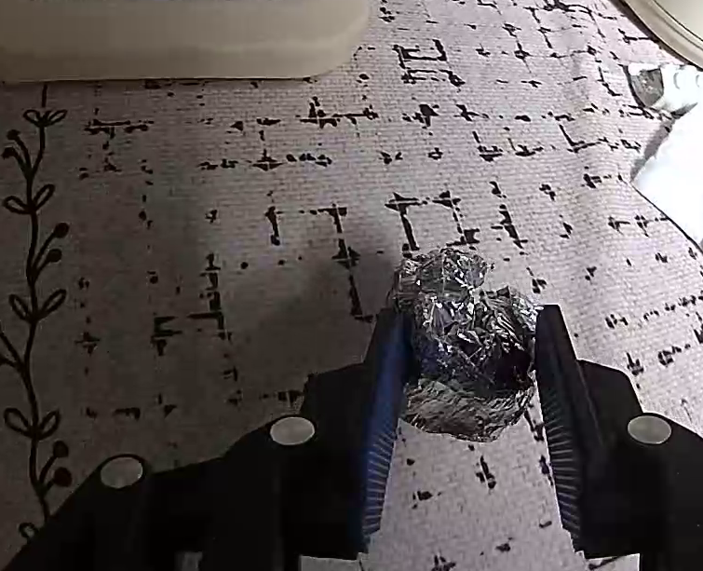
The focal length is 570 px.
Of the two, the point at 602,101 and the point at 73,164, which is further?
the point at 602,101

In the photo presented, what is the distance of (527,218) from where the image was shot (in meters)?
0.21

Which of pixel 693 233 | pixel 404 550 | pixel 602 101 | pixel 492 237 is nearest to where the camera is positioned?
pixel 404 550

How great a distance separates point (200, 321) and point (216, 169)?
0.184 feet

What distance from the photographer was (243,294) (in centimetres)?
17.7

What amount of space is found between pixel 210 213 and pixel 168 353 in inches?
1.97

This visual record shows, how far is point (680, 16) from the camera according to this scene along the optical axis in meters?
0.26

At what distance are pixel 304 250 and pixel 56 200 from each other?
8.8 centimetres

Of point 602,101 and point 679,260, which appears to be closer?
point 679,260

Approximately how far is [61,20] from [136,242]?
0.09m

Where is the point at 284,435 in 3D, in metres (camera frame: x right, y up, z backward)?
(-0.011, -0.023, -0.087)

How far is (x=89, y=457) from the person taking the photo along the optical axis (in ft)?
0.48

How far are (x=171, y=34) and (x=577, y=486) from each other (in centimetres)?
18.5

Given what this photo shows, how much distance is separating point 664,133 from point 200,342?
242mm

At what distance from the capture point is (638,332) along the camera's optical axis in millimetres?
197

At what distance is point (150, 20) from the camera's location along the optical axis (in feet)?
0.60

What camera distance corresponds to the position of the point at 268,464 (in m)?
0.08

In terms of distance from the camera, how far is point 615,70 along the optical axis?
0.866ft

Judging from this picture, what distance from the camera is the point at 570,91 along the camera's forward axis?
9.79 inches

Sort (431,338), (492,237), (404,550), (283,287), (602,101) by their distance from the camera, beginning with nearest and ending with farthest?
1. (431,338)
2. (404,550)
3. (283,287)
4. (492,237)
5. (602,101)

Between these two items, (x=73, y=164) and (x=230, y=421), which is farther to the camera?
(x=73, y=164)

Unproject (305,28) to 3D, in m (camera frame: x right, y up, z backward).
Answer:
(-0.019, 0.092, -0.194)

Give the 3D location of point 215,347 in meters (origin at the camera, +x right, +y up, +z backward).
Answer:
(-0.041, -0.019, -0.168)
